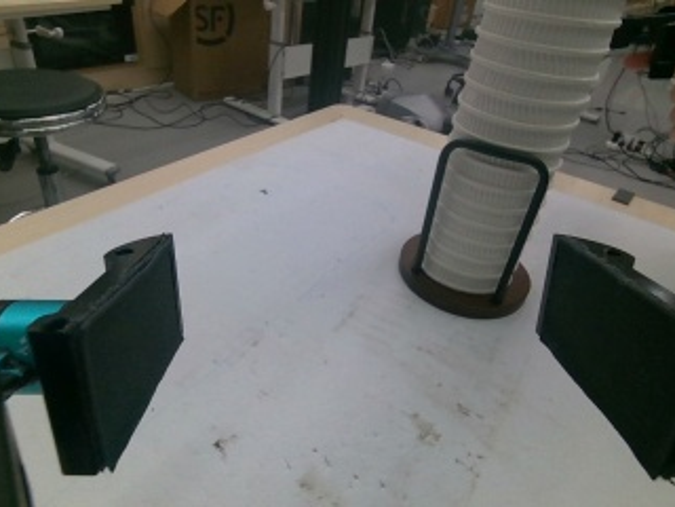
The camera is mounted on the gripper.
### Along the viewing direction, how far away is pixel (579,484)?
9.9 inches.

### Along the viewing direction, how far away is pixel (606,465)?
10.4 inches.

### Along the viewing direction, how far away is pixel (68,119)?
37.4 inches.

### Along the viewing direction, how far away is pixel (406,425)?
10.6 inches.

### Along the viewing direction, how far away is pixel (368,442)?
10.1 inches.

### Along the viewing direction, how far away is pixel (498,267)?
13.4 inches.

